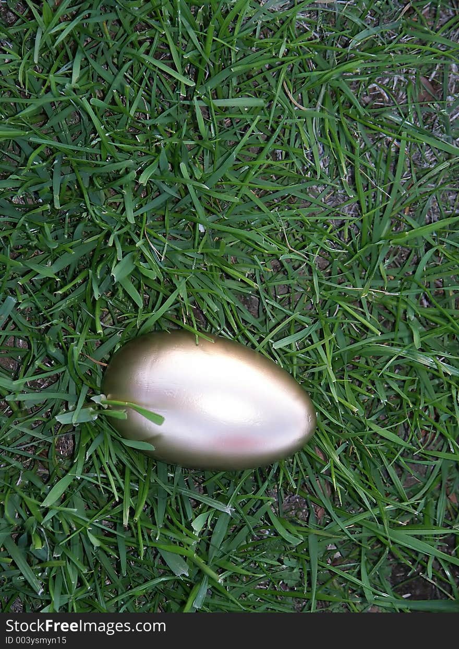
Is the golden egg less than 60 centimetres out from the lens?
yes
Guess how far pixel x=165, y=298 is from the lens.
43.7 centimetres
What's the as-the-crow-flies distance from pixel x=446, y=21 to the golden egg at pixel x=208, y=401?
22.7 centimetres
